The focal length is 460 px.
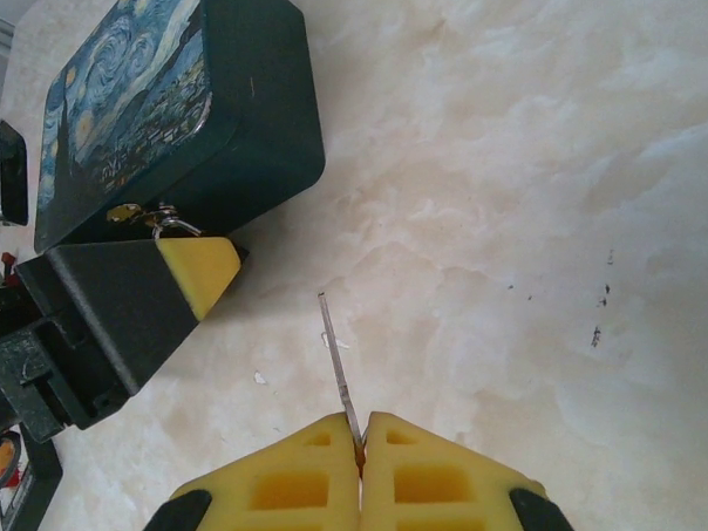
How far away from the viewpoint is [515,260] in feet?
0.57

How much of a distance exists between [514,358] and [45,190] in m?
0.28

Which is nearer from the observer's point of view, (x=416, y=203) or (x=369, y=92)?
(x=416, y=203)

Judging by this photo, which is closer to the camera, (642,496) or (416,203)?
(642,496)

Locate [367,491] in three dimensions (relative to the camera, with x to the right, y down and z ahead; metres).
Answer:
(0.002, 0.031, 0.063)

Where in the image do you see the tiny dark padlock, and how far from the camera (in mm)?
(165,223), 230 mm

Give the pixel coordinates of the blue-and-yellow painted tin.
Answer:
(154, 109)

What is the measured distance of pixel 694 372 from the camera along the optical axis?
0.13 m

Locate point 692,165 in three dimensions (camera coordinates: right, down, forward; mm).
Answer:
(107, -31, 144)

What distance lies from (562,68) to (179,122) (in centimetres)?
15.5

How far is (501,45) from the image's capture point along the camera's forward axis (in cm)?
19.3

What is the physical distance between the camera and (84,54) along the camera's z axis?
278 mm

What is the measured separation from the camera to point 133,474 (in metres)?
0.30

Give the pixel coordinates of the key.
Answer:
[339, 362]

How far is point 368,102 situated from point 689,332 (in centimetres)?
16.8

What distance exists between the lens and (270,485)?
0.07m

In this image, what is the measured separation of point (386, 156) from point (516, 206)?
70 mm

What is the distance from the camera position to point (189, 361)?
284 mm

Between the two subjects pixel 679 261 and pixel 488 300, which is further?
pixel 488 300

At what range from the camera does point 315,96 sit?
257mm
